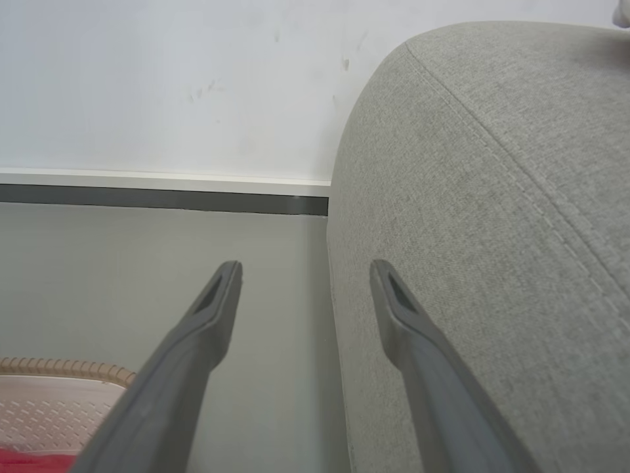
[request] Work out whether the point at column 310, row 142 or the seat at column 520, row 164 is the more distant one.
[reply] point at column 310, row 142
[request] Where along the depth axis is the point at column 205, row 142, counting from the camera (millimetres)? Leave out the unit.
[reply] 484
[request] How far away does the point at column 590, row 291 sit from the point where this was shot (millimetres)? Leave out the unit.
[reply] 85
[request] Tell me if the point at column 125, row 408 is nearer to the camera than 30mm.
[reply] No.
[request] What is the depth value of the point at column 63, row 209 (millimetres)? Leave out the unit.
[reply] 522
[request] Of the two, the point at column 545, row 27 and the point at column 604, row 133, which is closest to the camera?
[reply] point at column 604, row 133
